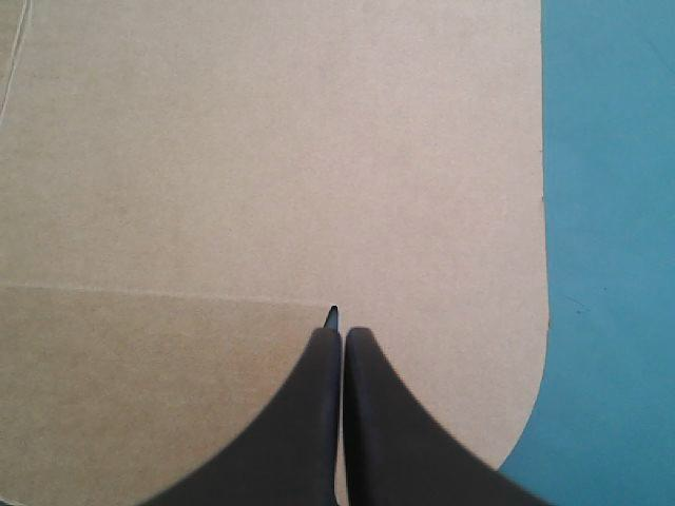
Prompt: Looking at this photo, is the spot at 605,99 or the spot at 115,397 farther from where the picture was taken? Tell me briefly.
Response: That would be the spot at 605,99.

Prompt: In this picture, how far from the camera is the spot at 432,294? Answer in inches. Tell me briefly.
Response: 10.0 inches from the camera.

Prompt: Estimate the distance from the camera to the spot at 591,222. Answer in inches. Tell me briefly.
Response: Maybe 10.4 inches.

Prompt: Which is farther from the spot the photo was taken from, the spot at 381,378 or the spot at 219,390? Tell me briefly.
Response: That's the spot at 219,390.

Prompt: Distance between the spot at 605,99 and the spot at 591,222 please
Answer in inches. Tell me briefly.
Response: Roughly 2.7 inches in a straight line.

Prompt: Work out how far the spot at 363,286 is from the camera's viewpoint. Answer in inches. Tell me briefly.
Response: Around 9.9 inches.

